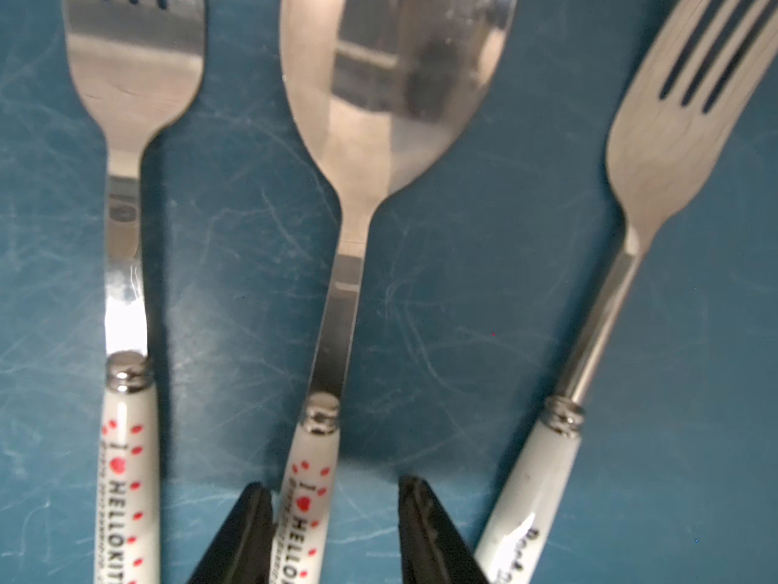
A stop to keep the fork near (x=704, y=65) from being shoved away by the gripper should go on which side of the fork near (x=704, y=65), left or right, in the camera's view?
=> right
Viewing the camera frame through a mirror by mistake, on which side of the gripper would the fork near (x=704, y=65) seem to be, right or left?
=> left
